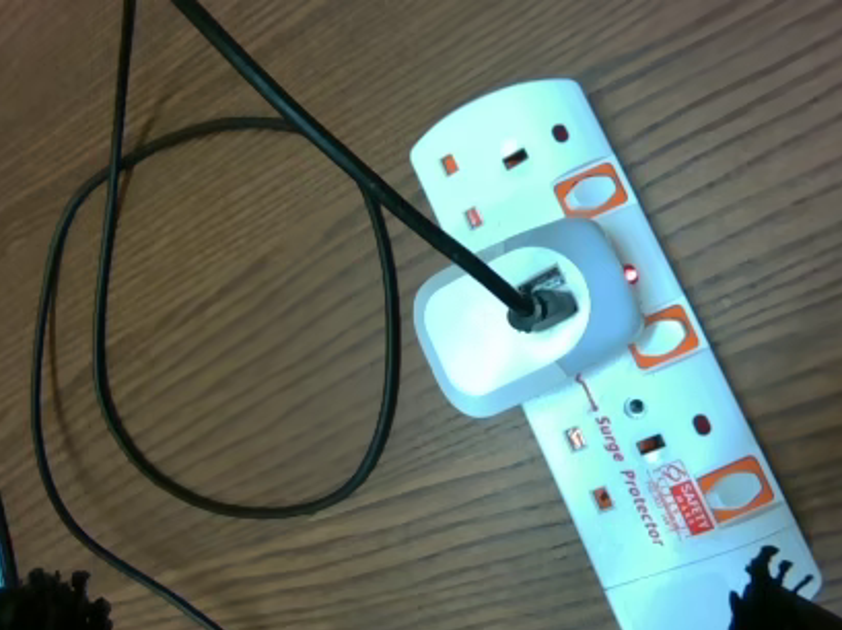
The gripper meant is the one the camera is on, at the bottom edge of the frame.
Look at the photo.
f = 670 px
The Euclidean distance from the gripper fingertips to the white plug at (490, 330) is 4.9 inches.
